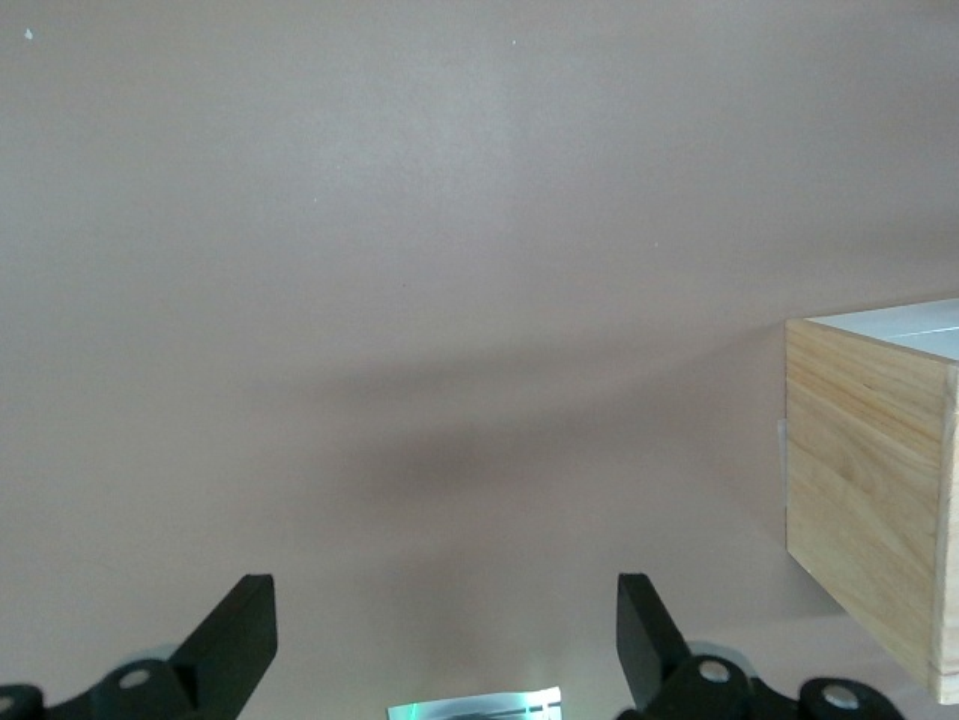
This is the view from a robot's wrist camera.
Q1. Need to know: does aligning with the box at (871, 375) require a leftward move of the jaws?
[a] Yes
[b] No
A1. [b] No

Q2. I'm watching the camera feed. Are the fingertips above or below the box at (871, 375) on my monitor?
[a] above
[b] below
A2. [b] below

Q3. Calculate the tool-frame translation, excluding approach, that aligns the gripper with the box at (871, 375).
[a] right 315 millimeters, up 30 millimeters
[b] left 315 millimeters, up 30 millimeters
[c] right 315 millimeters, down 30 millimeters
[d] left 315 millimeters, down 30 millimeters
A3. [a] right 315 millimeters, up 30 millimeters

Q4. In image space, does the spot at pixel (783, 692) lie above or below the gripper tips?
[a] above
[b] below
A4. [b] below

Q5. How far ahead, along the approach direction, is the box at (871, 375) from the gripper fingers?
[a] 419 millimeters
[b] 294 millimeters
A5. [b] 294 millimeters

